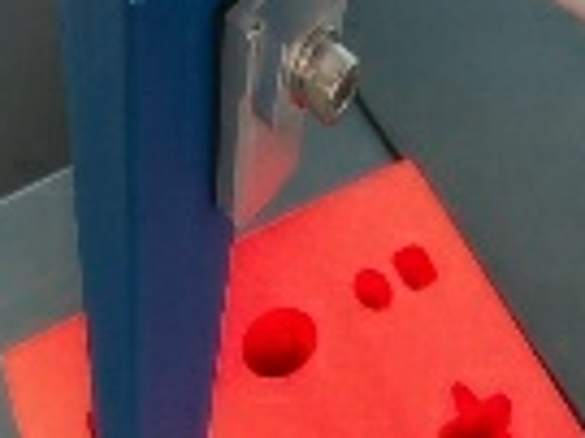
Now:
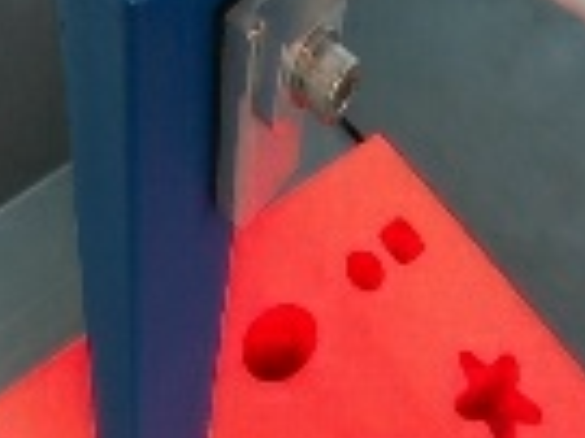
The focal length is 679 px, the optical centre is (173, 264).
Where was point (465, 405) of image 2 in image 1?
[452, 435]
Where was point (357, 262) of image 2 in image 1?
[366, 280]
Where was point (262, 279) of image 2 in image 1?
[272, 281]
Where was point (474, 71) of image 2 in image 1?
[518, 111]
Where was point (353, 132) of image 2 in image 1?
[395, 153]
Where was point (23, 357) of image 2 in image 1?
[54, 315]
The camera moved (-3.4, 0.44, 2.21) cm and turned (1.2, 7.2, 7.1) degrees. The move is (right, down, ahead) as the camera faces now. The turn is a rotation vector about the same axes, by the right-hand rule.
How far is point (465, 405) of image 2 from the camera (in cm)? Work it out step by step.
Same point in image 1: (452, 435)
Lens distortion: small, but non-square pixels can throw off triangulation
Depth ≈ 30.5 cm
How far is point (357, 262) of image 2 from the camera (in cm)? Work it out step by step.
Same point in image 1: (366, 280)
Lens distortion: small
Without the rotation = (366, 280) rotated by (-1.2, -7.2, -7.1) degrees = (278, 275)
Shift in x = 278 - 357 = -79 px
Pixels from centre = 278 - 173 = 105 px
Depth = (focal length × move right - pixels from centre × move ahead) / shift = (679 × (-3.4) - 105 × 2.21) / (-79) = (-2308.6 - 232.05) / (-79) = -2540.65 / (-79) = 32.2 cm
